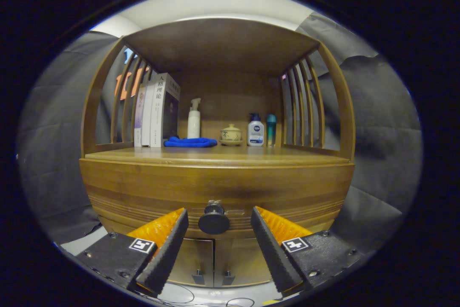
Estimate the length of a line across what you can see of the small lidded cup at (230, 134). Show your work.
Actual size ≈ 7.5 cm
Opposite edges: (220, 134), (241, 135)
Size in pixels = √((241 − 220)² + (135 − 134)²) = 21 px
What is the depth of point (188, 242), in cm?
17.8
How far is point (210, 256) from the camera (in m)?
0.185
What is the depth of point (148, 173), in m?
0.174
